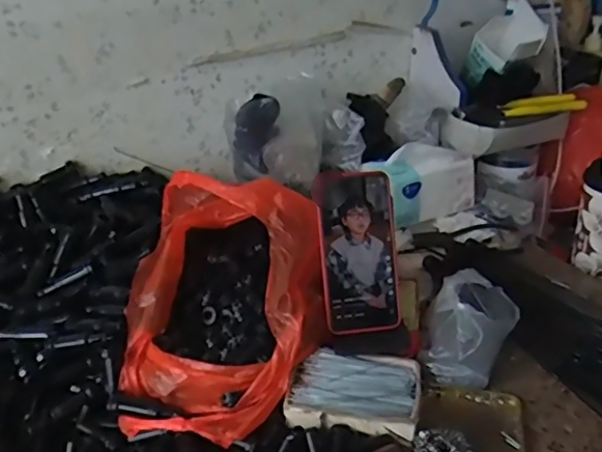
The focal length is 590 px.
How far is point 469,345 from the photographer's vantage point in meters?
0.578

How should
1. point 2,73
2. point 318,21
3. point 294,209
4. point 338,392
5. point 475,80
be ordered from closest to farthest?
point 338,392 → point 294,209 → point 2,73 → point 318,21 → point 475,80

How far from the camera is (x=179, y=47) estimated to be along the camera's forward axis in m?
0.813

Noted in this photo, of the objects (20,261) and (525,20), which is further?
(525,20)

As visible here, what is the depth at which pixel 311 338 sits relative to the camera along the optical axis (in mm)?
605

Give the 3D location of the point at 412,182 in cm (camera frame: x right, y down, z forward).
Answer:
(15.5, -5.9, 81.5)

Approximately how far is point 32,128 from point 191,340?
378 mm

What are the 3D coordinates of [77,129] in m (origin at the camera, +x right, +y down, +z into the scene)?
(-0.297, -0.128, 0.802)

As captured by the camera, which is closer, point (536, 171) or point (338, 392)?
point (338, 392)

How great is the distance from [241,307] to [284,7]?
46.5 centimetres

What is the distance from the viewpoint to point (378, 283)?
612 millimetres

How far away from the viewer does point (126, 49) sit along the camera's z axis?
78.1 centimetres

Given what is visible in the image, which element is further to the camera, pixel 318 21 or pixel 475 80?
pixel 475 80

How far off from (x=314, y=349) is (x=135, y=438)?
18.7 centimetres

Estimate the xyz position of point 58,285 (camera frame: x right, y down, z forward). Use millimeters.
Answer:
(-268, 66, 667)

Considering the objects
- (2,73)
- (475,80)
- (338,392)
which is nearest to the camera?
(338,392)

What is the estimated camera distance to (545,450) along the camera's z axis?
54.5 centimetres

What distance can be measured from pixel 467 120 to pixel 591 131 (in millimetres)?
210

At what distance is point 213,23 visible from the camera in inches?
32.20

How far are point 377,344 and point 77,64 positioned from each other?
51.0cm

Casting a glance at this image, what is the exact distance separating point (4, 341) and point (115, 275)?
4.89 inches

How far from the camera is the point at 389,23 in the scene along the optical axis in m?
0.954

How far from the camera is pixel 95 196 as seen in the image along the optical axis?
78.0cm
